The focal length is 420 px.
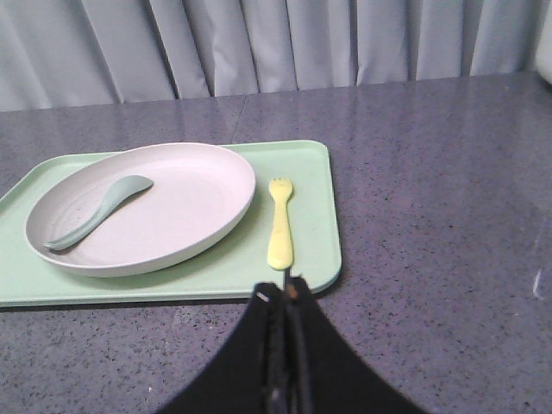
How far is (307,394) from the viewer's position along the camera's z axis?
0.065 meters

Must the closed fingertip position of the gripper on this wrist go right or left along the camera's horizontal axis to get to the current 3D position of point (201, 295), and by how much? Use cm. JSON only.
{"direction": "left", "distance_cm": 6.0}

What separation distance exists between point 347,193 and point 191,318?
0.702ft

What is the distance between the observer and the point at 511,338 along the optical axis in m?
0.286

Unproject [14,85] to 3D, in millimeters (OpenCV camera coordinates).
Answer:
(-481, -206, 795)

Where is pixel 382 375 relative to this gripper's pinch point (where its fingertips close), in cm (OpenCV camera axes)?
(6.7, 8.2, 15.7)

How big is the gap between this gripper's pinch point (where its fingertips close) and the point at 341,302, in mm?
223

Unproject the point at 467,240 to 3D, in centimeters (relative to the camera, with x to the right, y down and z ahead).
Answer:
(16.9, 3.8, 37.4)

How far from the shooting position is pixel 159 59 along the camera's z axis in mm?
752

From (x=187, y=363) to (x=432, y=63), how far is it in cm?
64.6

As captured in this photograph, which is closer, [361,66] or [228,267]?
[228,267]

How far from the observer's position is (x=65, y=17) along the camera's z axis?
0.720m

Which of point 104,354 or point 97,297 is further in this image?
point 97,297

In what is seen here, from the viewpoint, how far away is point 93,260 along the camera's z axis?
15.48 inches

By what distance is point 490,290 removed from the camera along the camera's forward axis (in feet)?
1.062

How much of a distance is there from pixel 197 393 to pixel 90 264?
360 mm

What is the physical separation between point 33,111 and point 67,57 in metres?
0.126

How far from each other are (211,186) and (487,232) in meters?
0.283

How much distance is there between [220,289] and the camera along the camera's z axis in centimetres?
35.0

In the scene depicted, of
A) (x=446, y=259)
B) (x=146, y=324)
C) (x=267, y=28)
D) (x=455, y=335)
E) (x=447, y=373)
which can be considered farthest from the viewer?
(x=267, y=28)

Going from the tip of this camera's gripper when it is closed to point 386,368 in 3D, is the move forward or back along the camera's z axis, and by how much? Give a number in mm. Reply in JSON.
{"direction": "forward", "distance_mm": 161}

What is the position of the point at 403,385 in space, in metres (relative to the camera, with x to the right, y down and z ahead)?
(0.081, 0.117, 0.266)

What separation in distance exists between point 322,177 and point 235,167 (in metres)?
0.099

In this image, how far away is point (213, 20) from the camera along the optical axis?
714 mm

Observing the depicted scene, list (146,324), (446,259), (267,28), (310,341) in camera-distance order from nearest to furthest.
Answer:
1. (310,341)
2. (146,324)
3. (446,259)
4. (267,28)

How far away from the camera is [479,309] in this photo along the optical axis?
31.0 centimetres
